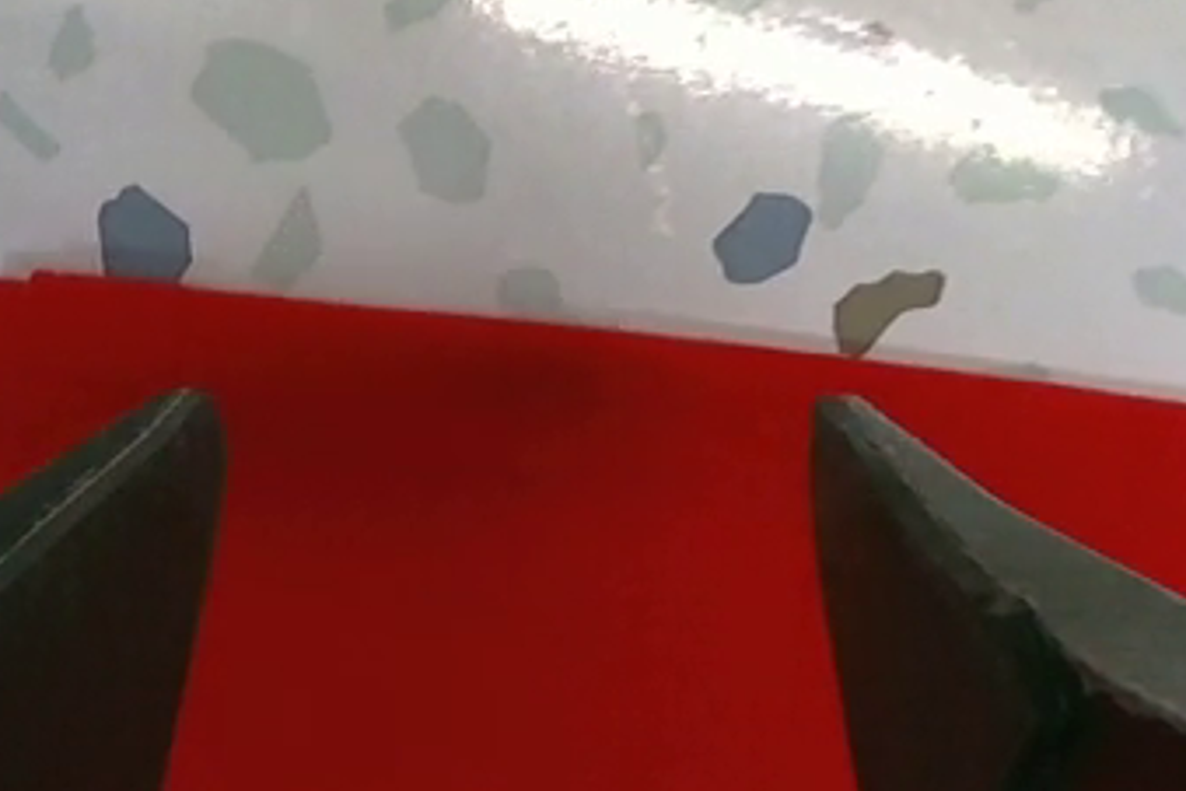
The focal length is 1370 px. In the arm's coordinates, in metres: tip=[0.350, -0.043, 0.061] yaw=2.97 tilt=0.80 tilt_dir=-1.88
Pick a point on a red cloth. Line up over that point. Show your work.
Red cloth: at (512, 764)
Going straight down, the gripper lands at: (475, 349)
Error right in the picture ≈ 0.006 m
Error up in the picture ≈ -0.063 m
Picture right, in the arm's axes = (cos(yaw), sin(yaw)) = (cos(2.97), sin(2.97)) = (-0.985, 0.171)
Picture up, in the arm's axes = (-sin(yaw), cos(yaw)) = (-0.171, -0.985)
Move = error right * picture right + error up * picture up = 0.006 * (-0.985, 0.171) + (-0.063) * (-0.171, -0.985) = (0.005, 0.063) m
New position = tip + move = (0.350, -0.043) + (0.005, 0.063) = (0.355, 0.020) m
Distance to move = sqrt(0.005^2 + 0.063^2) = 0.063 m
Lined up before moving (within 0.02 m)? 0.063 >= 0.02, so no
